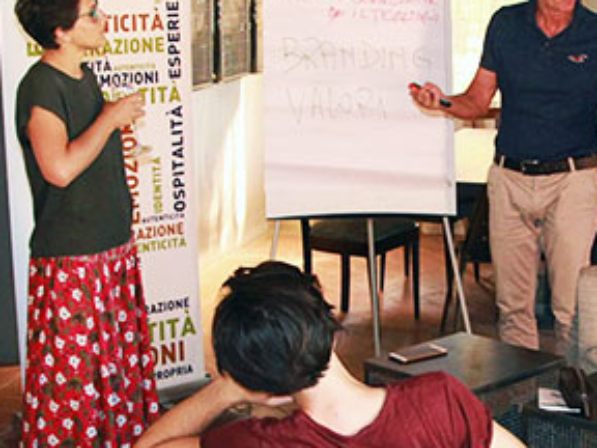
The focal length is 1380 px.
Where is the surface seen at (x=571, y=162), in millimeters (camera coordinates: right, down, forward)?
(1037, -234, 5199)

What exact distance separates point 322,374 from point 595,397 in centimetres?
141

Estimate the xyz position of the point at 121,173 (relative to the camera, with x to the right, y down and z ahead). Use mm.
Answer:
(-545, -157, 4401)

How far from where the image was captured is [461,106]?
17.6ft

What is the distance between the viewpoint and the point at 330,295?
25.5ft

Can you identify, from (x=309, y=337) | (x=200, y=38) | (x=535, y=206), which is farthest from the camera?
(x=200, y=38)

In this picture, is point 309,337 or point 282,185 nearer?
point 309,337

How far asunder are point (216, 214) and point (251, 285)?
5709 mm

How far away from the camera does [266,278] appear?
2704 millimetres

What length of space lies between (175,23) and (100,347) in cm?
154

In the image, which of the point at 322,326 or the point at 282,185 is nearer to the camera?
the point at 322,326

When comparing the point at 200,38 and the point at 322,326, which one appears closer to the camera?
the point at 322,326

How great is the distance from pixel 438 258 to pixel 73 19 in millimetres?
4596

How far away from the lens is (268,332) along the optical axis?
2.60 m

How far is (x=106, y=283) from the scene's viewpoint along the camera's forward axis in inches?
171

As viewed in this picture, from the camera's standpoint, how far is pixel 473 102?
5.33m

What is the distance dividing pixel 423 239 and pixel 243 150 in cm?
130

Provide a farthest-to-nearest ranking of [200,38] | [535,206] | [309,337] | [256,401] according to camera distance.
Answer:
[200,38] → [535,206] → [256,401] → [309,337]

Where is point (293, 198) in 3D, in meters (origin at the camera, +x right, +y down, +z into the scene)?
(-0.02, -0.11, 5.76)

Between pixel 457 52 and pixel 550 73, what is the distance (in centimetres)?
437

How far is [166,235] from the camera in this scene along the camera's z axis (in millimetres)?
5602

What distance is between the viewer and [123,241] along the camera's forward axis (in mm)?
4409

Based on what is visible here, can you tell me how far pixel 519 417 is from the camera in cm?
408
